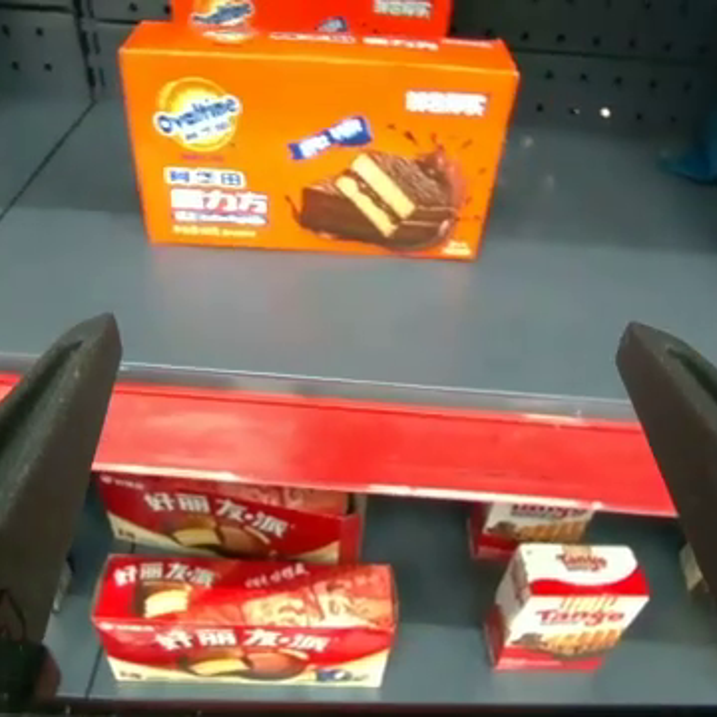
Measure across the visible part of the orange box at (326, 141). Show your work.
Actual size ≈ 17.8 cm
Edge pixels: (130, 131), (500, 151)
Size in the image = √((500 − 130)² + (151 − 131)²) = 371 px
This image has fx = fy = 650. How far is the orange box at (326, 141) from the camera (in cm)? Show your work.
Distance from the camera = focal length × actual size ÷ size in the image = 650 × 17.8 ÷ 371 = 31.2 cm
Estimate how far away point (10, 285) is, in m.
0.319
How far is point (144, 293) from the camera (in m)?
0.321
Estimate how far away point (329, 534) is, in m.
0.587
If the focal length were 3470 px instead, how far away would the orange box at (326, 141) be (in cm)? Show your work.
Distance from the camera = focal length × actual size ÷ size in the image = 3470 × 17.8 ÷ 371 = 166.5 cm
